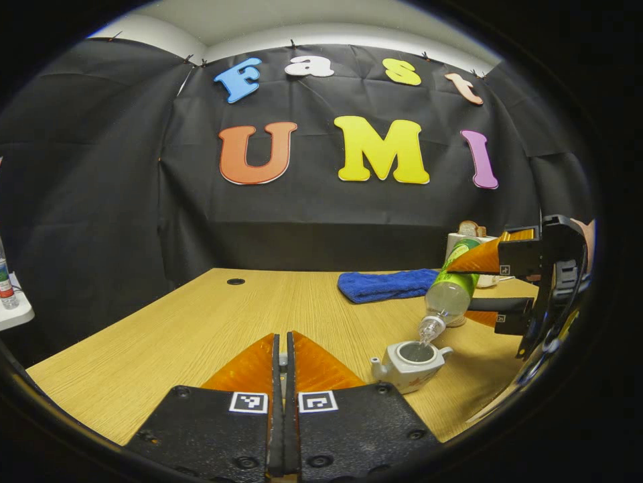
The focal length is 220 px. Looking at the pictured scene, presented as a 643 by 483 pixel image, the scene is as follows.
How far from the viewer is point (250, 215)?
0.704 m

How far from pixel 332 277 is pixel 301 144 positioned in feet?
1.740

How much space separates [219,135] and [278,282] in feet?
2.277

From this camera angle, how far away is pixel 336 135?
69.0 centimetres

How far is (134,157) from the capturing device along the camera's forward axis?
508 mm

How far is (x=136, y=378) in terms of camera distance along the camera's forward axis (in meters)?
0.125

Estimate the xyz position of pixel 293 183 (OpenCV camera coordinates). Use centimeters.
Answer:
(-9.1, -22.5, 70.2)

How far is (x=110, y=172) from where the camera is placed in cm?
41.5

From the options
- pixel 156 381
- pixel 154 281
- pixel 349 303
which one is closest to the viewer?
pixel 156 381

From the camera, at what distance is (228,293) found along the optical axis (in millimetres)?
473

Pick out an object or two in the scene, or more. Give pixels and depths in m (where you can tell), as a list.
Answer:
- white toaster [452, 239]: 0.610 m
- folded blue towel [385, 284]: 0.481 m
- green label [463, 279]
- painted flower sprig [416, 380]: 0.151 m
- light wooden table [199, 322]: 0.307 m

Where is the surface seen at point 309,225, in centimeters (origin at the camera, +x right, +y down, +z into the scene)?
(-3.8, -5.9, 70.2)

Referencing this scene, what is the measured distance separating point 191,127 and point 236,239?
0.597 m

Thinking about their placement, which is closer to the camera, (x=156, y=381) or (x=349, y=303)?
(x=156, y=381)

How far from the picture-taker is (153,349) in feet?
0.634

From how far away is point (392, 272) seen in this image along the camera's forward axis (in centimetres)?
70.8

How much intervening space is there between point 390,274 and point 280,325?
0.361 meters

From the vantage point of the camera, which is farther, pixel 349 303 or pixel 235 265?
pixel 235 265
